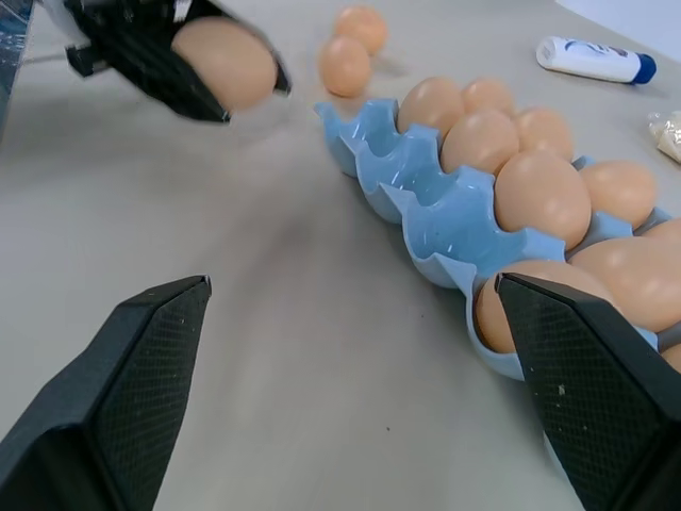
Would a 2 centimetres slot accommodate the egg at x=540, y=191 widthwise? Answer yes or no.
no
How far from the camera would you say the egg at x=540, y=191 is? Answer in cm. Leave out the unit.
19.4
